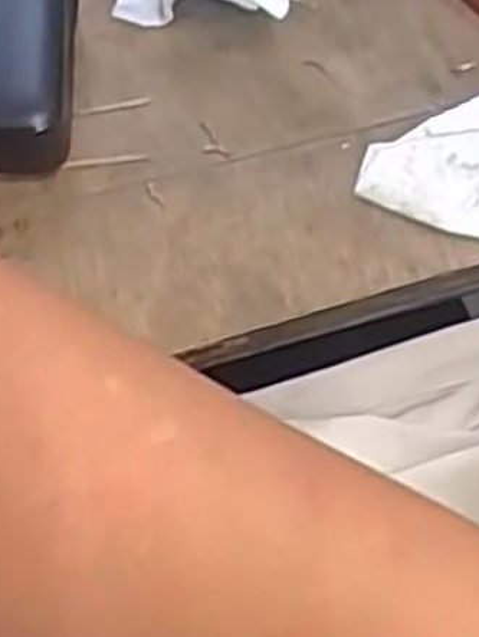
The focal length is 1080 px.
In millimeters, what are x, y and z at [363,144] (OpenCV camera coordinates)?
(36, -50, 322)

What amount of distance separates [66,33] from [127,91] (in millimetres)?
27

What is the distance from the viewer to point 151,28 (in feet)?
1.120

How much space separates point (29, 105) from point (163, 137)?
4.2 cm

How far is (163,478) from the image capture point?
0.162m

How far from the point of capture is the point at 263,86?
0.331 meters

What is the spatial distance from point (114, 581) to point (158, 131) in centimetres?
19.1

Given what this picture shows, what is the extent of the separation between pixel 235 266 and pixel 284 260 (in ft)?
0.045

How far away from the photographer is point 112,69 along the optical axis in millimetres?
336

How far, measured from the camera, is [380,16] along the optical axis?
1.124 feet

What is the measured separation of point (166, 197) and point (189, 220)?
0.39 inches

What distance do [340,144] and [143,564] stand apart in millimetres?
192

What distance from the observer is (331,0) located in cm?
34.6

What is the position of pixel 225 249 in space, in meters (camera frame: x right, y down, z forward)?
(-0.004, -0.019, 0.307)

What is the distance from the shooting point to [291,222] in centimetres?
31.1

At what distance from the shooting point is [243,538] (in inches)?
6.17

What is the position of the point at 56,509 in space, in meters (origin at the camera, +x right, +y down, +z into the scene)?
(-0.027, 0.029, 0.160)

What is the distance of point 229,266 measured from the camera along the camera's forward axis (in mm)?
305
